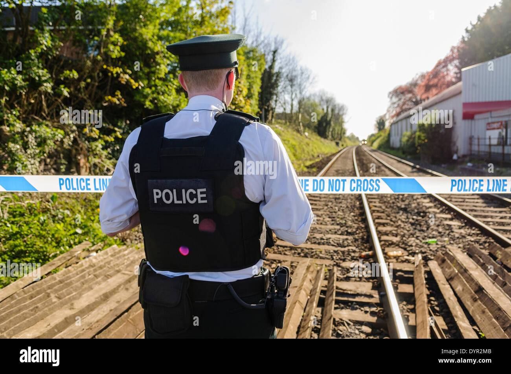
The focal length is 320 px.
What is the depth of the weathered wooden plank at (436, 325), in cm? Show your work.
Edge pixels: (428, 307), (443, 338)
True size ≈ 32.9 cm
Apparent size = √((443 - 428)² + (338 - 307)²) = 34 px
Distance from the camera = focal length · true size / apparent size = 320 · 32.9 / 34 = 309.6 cm
